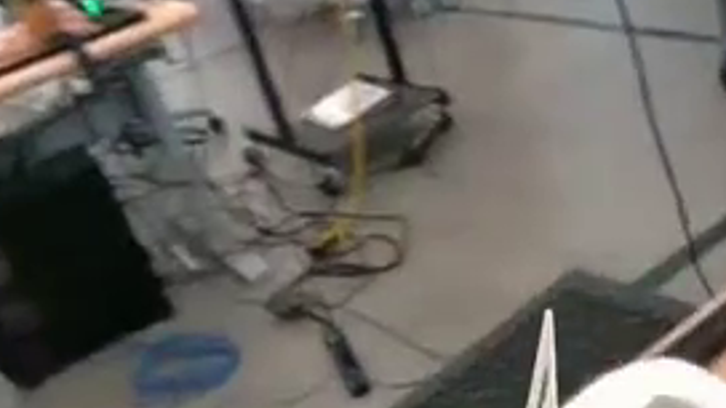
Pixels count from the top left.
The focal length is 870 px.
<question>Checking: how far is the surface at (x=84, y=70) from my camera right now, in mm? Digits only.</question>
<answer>2158</answer>
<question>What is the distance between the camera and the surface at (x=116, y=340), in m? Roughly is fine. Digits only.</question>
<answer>2.52</answer>
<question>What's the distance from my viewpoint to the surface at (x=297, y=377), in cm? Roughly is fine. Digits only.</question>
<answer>210</answer>
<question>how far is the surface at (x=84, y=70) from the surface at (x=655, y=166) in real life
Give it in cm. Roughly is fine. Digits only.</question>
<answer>154</answer>
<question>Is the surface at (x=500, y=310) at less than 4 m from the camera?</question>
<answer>Yes.</answer>
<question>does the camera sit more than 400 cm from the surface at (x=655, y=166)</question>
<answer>No.</answer>
